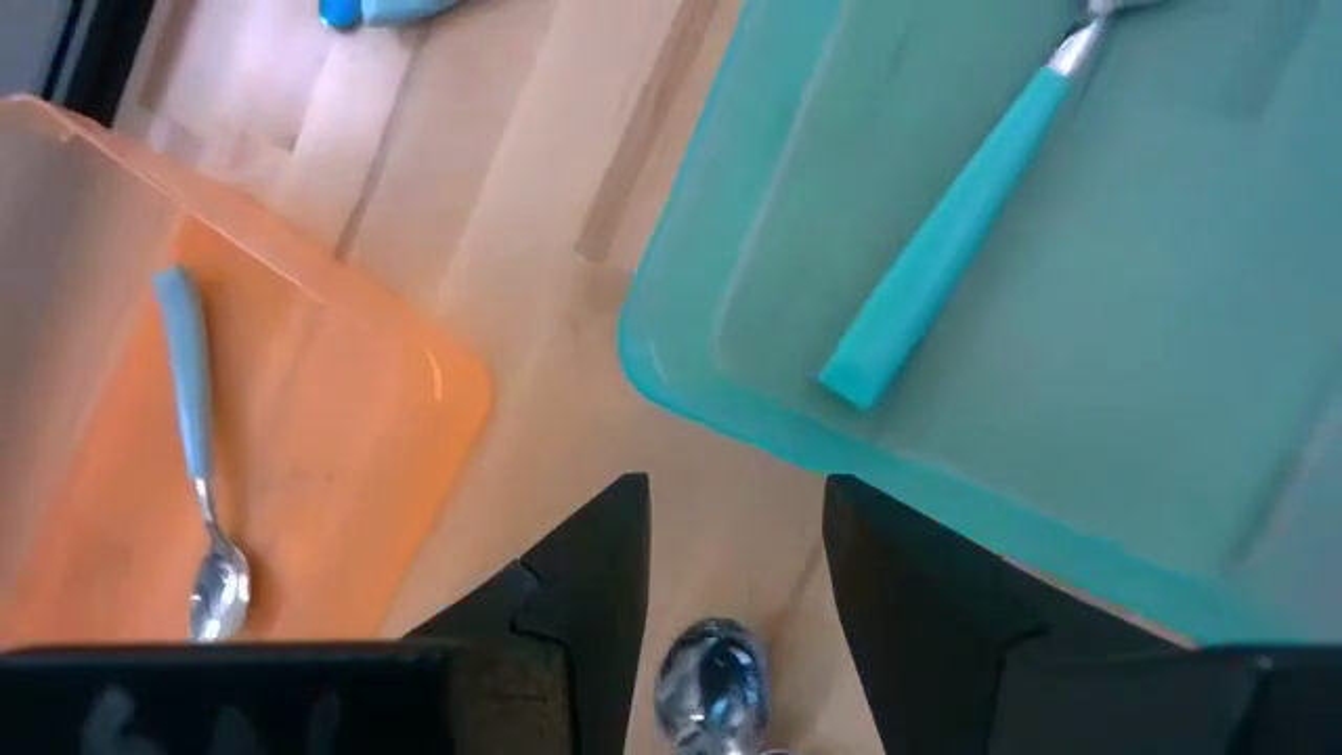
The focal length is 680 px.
Suppose the arm on whichever side of the frame is closer handles the light blue handle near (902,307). Is that the left-side arm?
no
To reach the light blue handle from the image centre, should the gripper move away from or towards the image's left edge?
away from
